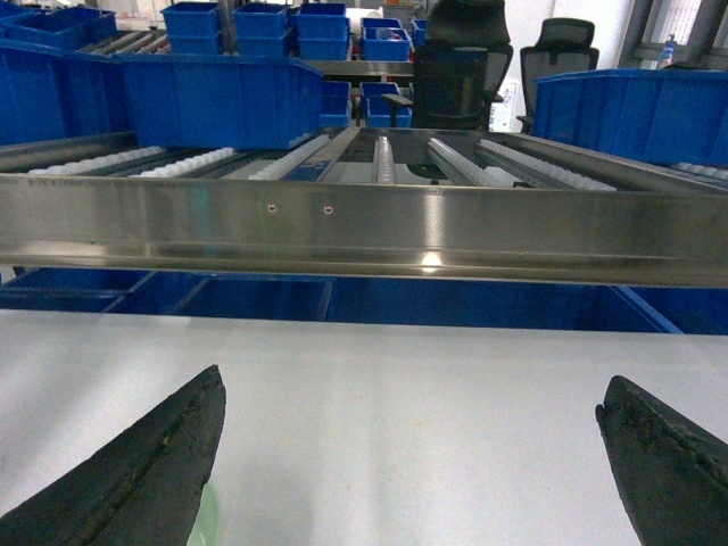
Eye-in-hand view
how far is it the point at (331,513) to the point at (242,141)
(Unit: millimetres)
798 millimetres
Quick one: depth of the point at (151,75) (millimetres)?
879 millimetres
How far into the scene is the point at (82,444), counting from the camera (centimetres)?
39.4 centimetres
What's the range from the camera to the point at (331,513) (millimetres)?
343 millimetres
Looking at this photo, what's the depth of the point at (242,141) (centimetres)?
94.3 centimetres
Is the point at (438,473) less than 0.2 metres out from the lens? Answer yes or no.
no
